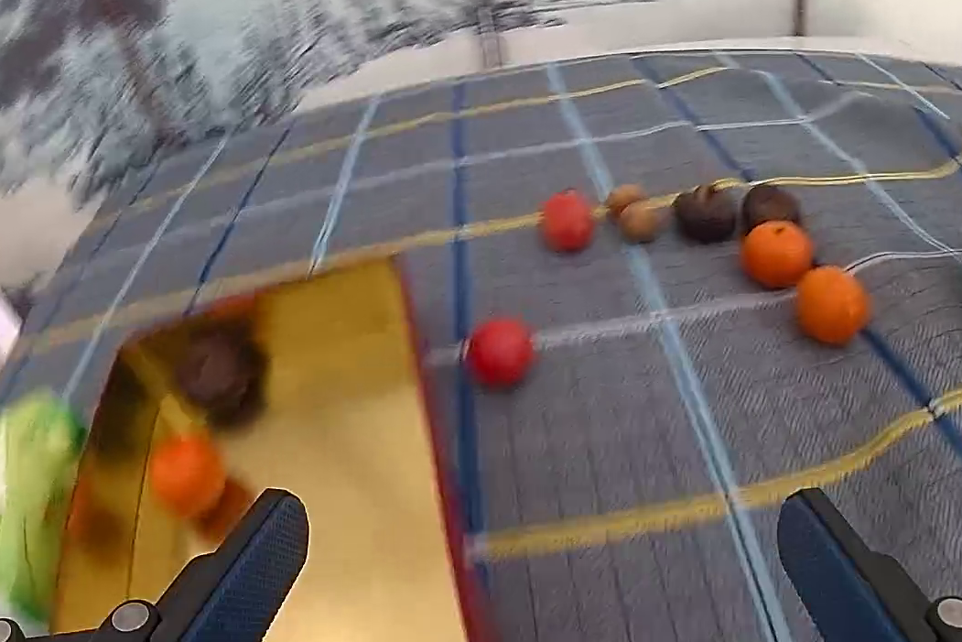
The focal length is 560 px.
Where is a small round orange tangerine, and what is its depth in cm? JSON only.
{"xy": [778, 248], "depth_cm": 27.4}
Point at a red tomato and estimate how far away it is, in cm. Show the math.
Pixel: (499, 347)
Edge pixels: (465, 353), (534, 353)
Apparent size = 534 - 465 = 69 px
Actual size ≈ 3.1 cm
Distance = focal length * actual size / apparent size = 560 * 3.1 / 69 = 25.2 cm
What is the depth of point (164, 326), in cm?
25.5
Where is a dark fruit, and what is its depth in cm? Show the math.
Pixel: (707, 211)
Edge pixels: (699, 186), (714, 242)
Apparent size = sqrt((714 - 699)^2 + (242 - 186)^2) = 58 px
Actual size ≈ 3.4 cm
Distance = focal length * actual size / apparent size = 560 * 3.4 / 58 = 32.8 cm
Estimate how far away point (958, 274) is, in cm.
27.3
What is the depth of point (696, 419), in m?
0.235
